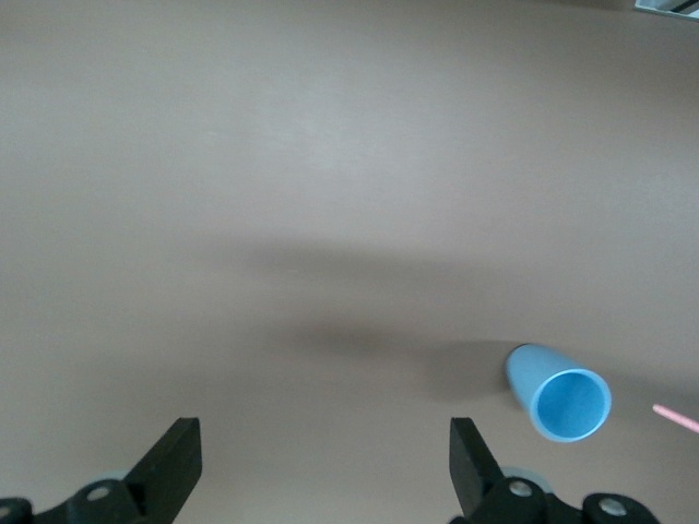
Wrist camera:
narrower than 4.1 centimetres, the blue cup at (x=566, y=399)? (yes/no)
No.

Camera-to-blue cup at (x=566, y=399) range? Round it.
47 centimetres.

